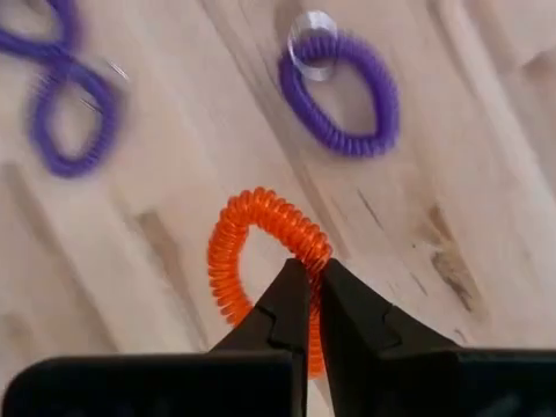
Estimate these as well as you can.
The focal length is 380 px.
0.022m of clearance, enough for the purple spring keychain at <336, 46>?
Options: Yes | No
No
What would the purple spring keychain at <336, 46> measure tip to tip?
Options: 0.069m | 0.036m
0.069m
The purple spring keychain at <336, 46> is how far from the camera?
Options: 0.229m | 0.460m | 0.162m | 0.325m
0.162m
